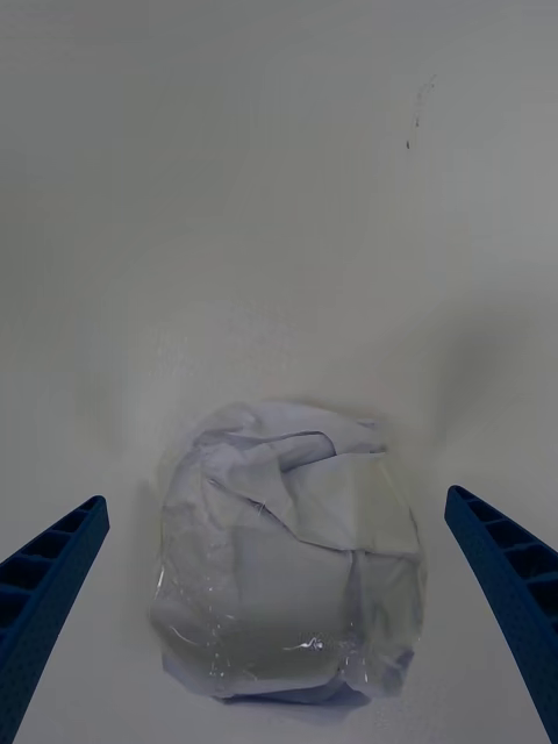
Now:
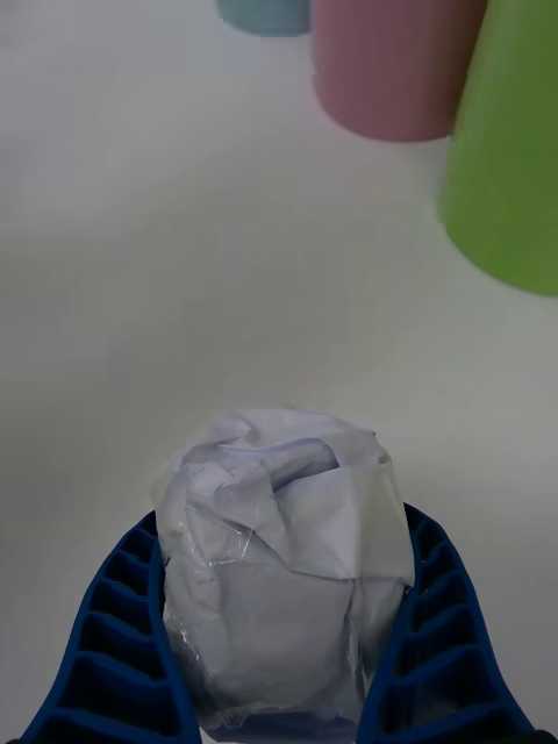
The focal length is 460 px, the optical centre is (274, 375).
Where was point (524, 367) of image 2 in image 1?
out of view
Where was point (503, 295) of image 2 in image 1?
out of view
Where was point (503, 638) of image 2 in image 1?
out of view
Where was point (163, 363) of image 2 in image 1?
[141, 13]
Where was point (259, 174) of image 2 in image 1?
out of view
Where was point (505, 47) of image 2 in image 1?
out of view
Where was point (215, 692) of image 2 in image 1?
moved
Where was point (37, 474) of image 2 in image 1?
out of view
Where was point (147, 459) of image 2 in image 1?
[118, 180]
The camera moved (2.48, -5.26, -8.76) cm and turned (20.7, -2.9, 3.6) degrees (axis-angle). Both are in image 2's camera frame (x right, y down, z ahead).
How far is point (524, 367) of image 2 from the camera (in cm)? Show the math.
In image 1: out of view, so can't triangulate
Estimated depth: about 26.3 cm
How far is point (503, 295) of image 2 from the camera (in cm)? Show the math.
In image 1: out of view, so can't triangulate
Estimated depth: about 28.0 cm
